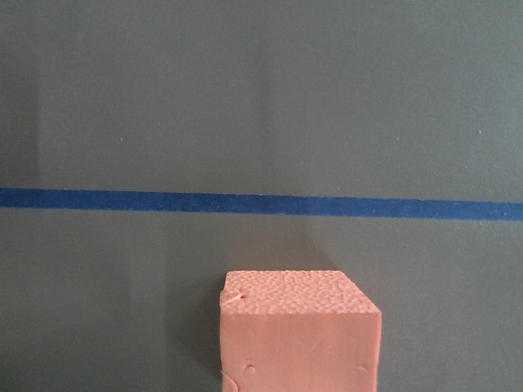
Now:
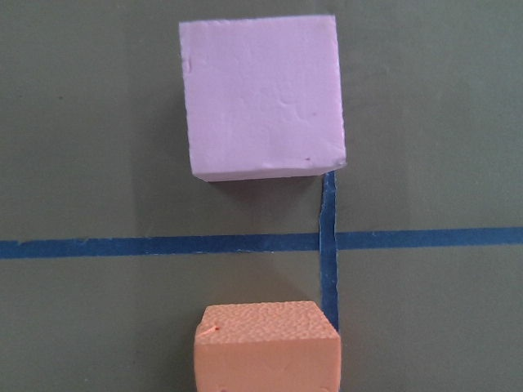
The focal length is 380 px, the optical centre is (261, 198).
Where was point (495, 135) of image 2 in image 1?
[145, 84]
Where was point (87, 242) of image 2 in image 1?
out of view
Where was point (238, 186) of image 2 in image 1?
out of view
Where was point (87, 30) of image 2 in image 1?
out of view
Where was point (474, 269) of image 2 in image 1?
[114, 238]
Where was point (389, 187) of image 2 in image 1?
[16, 139]
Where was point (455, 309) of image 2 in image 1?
[90, 281]
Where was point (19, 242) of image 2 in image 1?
out of view
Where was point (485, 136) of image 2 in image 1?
[133, 86]
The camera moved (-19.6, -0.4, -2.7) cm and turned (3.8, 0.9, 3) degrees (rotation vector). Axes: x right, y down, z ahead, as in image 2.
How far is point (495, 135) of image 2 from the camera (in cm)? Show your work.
Match in image 1: (145, 84)
Lens distortion: small
With the camera's turn undone = (145, 84) rotated by (-3.8, -0.9, -3) degrees = (135, 117)
Parallax in x = 135 - 495 = -360 px
Pixels from centre = 135 - 261 = -126 px
Depth = (focal length × move right - pixels from centre × move ahead) / parallax = (380 × (-19.6) - (-126) × (-2.7)) / (-360) = (-7448 - 340.2) / (-360) = -7788.2 / (-360) = 21.6 cm
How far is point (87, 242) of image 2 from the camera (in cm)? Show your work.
Match in image 1: out of view, so can't triangulate
Depth ≈ 20.4 cm
